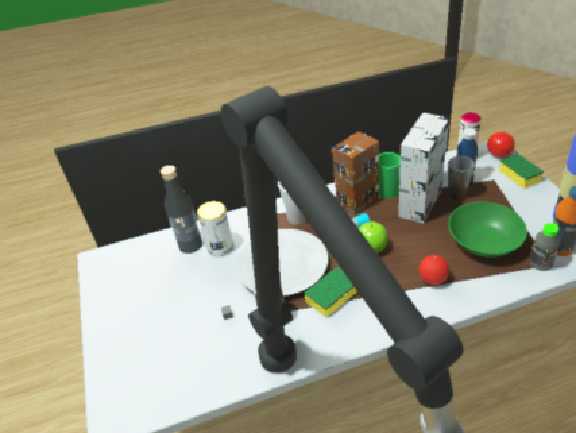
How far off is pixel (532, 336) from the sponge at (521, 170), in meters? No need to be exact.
1.0 m
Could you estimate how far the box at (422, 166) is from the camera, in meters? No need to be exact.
1.3 m
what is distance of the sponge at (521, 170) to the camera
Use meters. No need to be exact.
1.4 m
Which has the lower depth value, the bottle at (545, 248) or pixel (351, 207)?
the bottle at (545, 248)
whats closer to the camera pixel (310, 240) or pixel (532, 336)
pixel (310, 240)
